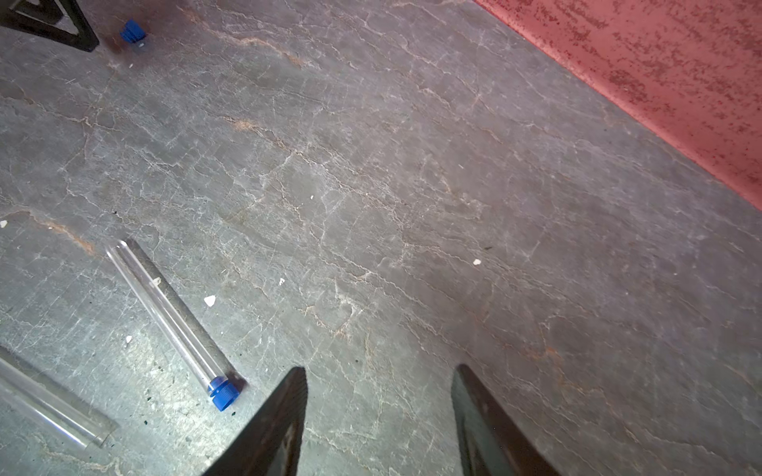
> Does the test tube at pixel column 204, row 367 fall inside the right half of the frame?
no
> Is the test tube lost if only the left half of the frame is kept?
no
